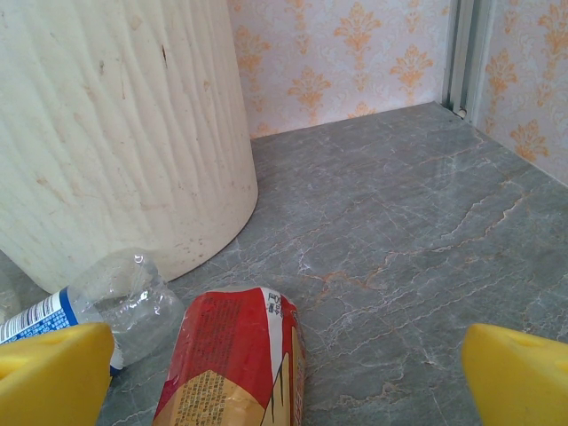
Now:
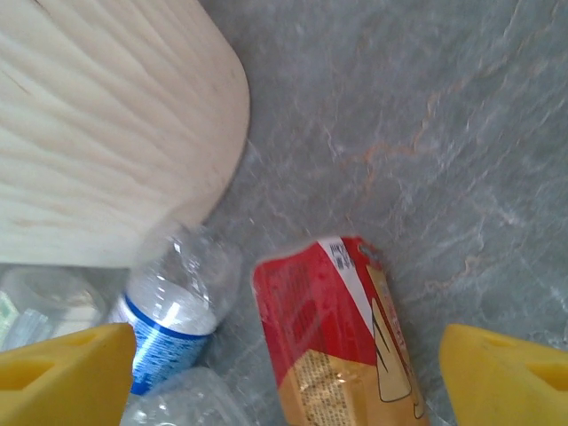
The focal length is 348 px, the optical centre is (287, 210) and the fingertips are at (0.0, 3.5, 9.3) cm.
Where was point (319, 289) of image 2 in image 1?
[243, 321]
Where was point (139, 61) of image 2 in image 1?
[197, 131]
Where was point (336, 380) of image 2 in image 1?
[221, 403]
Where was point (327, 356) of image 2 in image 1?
[223, 379]
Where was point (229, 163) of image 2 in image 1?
[213, 245]
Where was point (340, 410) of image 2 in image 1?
out of view
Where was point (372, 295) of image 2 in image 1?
[287, 351]
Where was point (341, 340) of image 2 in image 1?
[243, 369]
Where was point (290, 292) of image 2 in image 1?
[217, 318]
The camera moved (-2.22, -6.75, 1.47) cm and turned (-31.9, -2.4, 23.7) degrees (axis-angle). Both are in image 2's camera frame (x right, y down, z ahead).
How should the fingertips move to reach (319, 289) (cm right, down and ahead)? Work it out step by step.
In image 1: (243, 321)
Lens distortion: small
Corrected for the turn = (243, 321) rotated by (31.9, 2.4, -23.7) degrees = (266, 133)
Disparity in y = 133 − 289 = -156 px
Pixels from centre = 133 − 210 = -77 px
Depth = (focal length × move down − pixels from centre × move ahead) / disparity = (348 × (-6.75) − (-77) × 1.47) / (-156) = (-2349 − (-113.19)) / (-156) = -2235.81 / (-156) = 14.3 cm
Right of the camera = (x − centre x) × depth / focal length = (319 − 287) × 14.3 / 348 = 1.3 cm
Down from the camera = (y − centre y) × depth / focal length = (289 − 210) × 14.3 / 348 = 3.2 cm
Offset = (right, down, depth) − fingertips = (1.3, 3.2, 14.3) − (0.0, 3.5, 9.3) = (1.3, -0.3, 5.0) cm
Would the fingertips close on that exact spot? no
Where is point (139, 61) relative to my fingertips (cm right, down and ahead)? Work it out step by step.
In image 1: (197, 131)
Lens distortion: small
Corrected for the turn = (197, 131) rotated by (31.9, 2.4, -23.7) degrees = (108, -60)
Disparity in y = -60 − 61 = -121 px
Pixels from centre = -60 − 210 = -270 px
Depth = (focal length × move down − pixels from centre × move ahead) / disparity = (348 × (-6.75) − (-270) × 1.47) / (-121) = (-2349 − (-396.9)) / (-121) = -1952.1 / (-121) = 16.1 cm
Right of the camera = (x − centre x) × depth / focal length = (139 − 287) × 16.1 / 348 = -6.8 cm
Down from the camera = (y − centre y) × depth / focal length = (61 − 210) × 16.1 / 348 = -6.9 cm
Offset = (right, down, depth) − fingertips = (-6.8, -6.9, 16.1) − (0.0, 3.5, 9.3) = (-6.8, -10.4, 6.8) cm
Would the fingertips close on that exact spot? no
